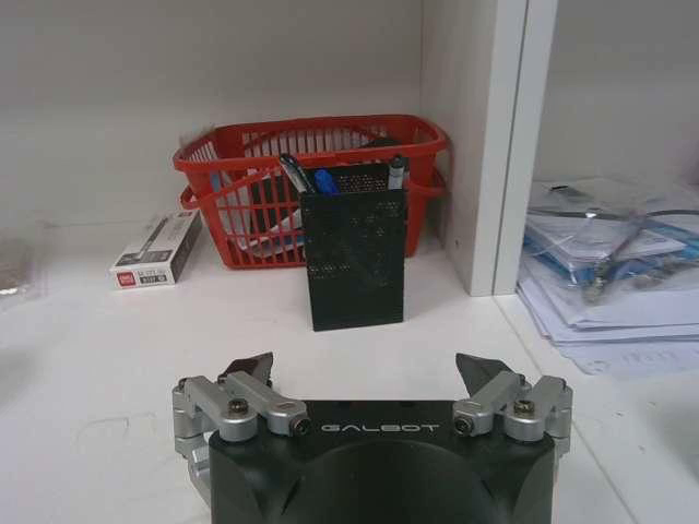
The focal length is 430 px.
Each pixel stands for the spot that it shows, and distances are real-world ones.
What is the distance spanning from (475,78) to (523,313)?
184mm

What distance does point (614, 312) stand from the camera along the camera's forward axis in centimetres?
31.0

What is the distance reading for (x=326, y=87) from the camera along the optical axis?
50.1cm

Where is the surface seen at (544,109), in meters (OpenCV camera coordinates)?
(0.245, -0.192, 0.524)

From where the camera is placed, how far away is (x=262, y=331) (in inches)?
13.36

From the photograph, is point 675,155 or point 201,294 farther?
point 675,155

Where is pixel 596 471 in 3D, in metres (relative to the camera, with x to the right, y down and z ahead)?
(0.128, 0.105, 0.217)

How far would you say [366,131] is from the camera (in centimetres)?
51.8

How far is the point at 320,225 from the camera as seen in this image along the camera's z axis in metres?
0.293

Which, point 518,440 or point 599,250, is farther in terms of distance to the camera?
point 599,250

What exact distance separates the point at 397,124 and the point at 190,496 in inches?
16.94

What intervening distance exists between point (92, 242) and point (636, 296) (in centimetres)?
56.5

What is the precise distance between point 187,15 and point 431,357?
1.440 feet

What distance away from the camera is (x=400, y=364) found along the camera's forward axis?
0.296 meters

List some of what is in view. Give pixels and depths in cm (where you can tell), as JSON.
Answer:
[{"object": "black mesh pen holder", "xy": [355, 259]}, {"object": "small box", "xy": [156, 251], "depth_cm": 42.8}, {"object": "red wire basket", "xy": [286, 144]}]

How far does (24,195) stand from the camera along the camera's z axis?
1.803 feet

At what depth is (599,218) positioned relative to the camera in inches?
13.79

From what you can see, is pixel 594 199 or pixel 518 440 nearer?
pixel 518 440
